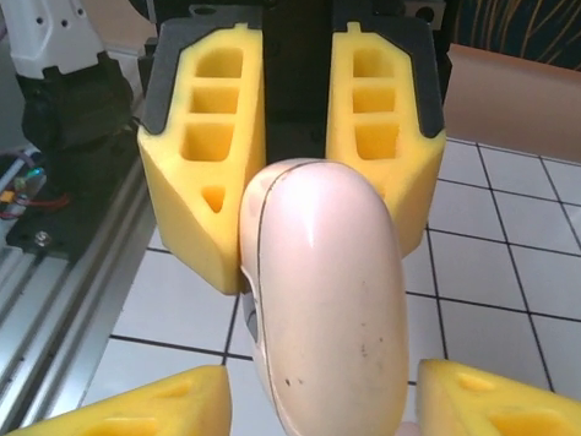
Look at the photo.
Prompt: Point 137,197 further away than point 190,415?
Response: Yes

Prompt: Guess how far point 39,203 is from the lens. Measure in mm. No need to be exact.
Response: 479 mm from the camera.

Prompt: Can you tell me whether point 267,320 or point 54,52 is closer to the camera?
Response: The closer one is point 267,320.

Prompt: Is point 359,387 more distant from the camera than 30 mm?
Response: Yes

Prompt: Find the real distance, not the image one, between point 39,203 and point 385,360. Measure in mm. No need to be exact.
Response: Approximately 482 mm.

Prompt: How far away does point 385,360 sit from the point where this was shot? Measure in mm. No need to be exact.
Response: Roughly 74 mm.

